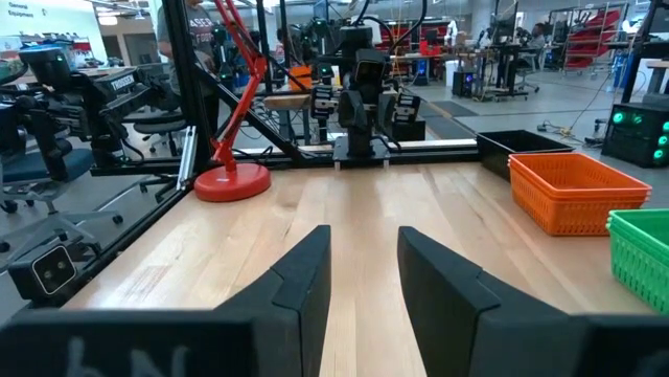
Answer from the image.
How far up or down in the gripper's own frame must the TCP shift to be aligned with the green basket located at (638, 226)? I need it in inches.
In gripper coordinates, the vertical correction needed to align with the green basket located at (638, 226) is 4 in down.
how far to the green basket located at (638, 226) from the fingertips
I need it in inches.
My estimate: 15 in.
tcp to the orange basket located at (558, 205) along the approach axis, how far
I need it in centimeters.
29 cm ahead.
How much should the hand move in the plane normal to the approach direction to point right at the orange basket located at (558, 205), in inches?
The gripper should go 11 in to the right and 4 in down.
